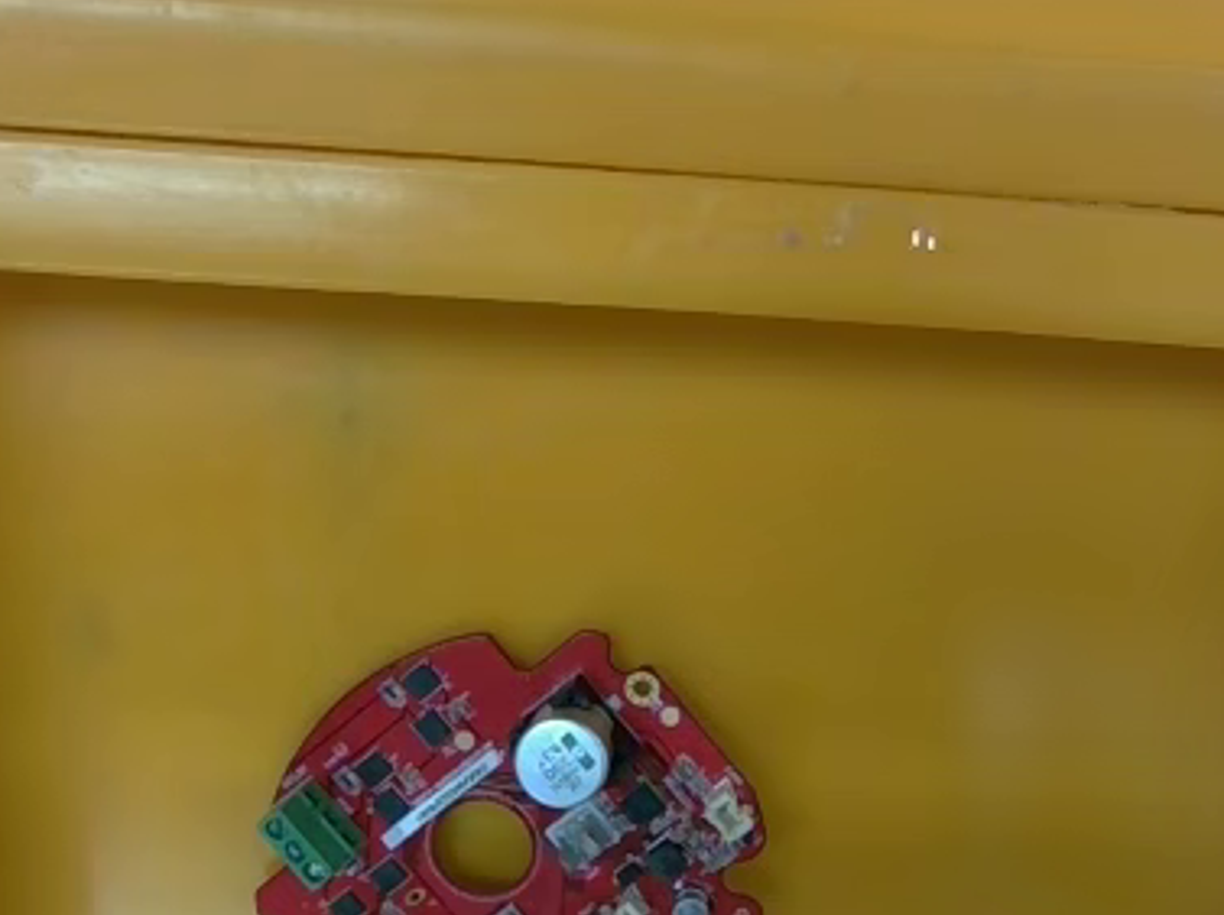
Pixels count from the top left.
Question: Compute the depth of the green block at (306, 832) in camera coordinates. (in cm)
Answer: Around 23.3 centimetres.

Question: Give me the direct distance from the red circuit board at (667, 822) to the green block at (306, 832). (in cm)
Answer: Around 6.6 centimetres.

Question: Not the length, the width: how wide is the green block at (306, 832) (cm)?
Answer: Around 1.7 centimetres.

